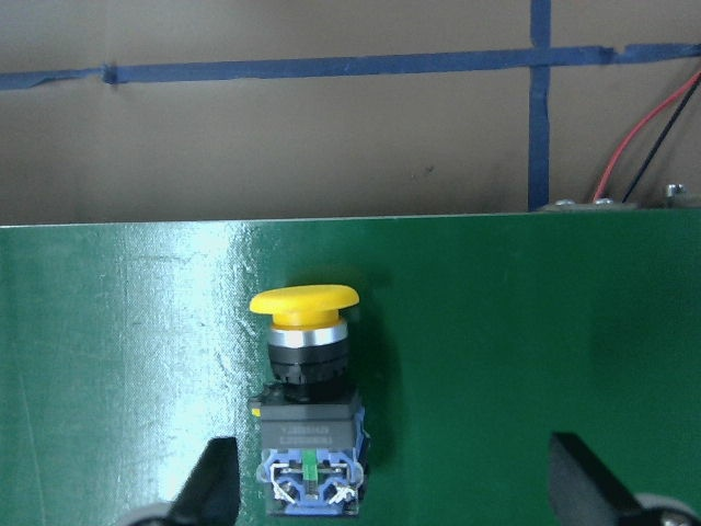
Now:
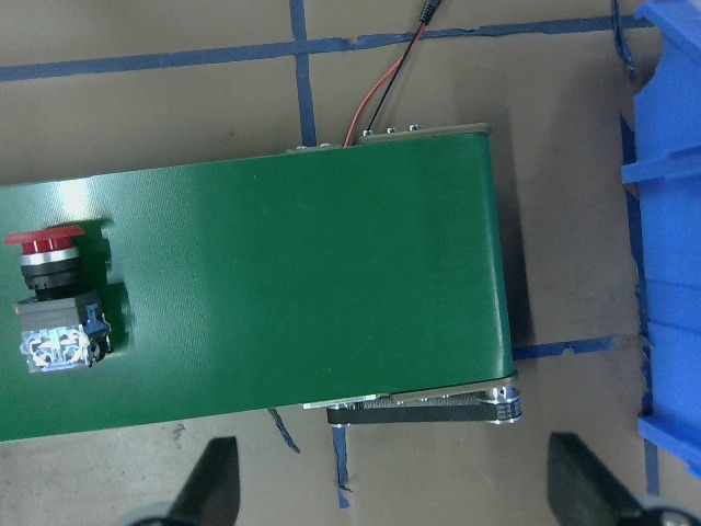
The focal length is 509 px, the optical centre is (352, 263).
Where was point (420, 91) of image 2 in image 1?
out of view
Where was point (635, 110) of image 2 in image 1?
out of view
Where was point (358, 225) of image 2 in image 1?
[653, 336]
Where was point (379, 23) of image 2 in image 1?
[660, 28]
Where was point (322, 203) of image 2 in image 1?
[596, 294]
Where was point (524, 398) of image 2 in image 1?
out of view
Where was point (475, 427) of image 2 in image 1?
out of view
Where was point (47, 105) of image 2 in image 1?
[198, 116]
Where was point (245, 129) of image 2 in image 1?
[449, 165]
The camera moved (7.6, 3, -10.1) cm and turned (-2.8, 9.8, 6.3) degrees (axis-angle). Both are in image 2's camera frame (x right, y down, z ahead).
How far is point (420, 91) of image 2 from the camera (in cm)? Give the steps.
Same point in image 1: out of view, so can't triangulate
Estimated depth ≈ 37.2 cm
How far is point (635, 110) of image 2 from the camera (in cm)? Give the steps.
Same point in image 1: out of view, so can't triangulate
Estimated depth ≈ 37.3 cm
